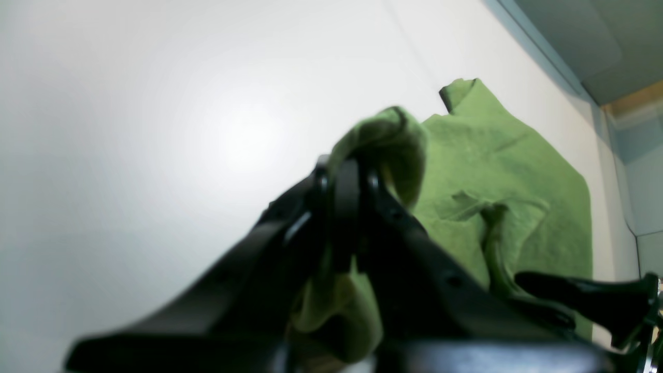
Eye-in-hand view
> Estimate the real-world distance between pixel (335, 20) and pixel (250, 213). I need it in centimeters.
Just about 20.4 cm.
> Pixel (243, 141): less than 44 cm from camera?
yes
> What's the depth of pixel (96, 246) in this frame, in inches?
It's roughly 5.6 in from the lens.
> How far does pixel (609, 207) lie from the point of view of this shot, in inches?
It's 21.1 in away.
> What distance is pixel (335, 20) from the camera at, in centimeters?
Around 26.9 cm.
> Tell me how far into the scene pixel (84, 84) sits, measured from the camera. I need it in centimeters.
Its depth is about 15.5 cm.
